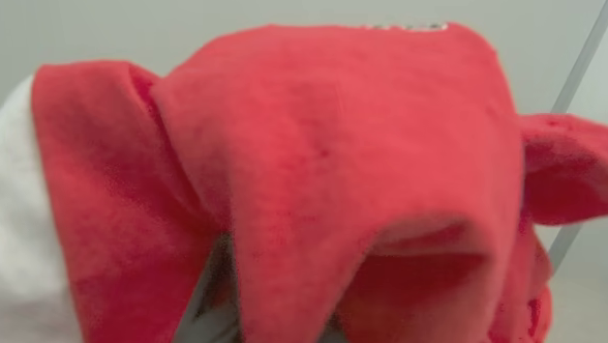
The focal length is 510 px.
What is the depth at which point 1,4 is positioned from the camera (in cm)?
41.8

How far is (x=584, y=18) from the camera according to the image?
102.3 cm

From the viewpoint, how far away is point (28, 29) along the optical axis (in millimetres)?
438

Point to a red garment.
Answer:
(331, 160)

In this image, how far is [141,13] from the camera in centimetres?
49.4

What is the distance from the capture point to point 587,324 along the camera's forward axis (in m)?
0.603

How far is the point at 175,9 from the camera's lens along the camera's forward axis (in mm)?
514

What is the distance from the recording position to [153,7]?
49.9 cm

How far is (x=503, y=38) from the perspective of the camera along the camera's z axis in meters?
0.878
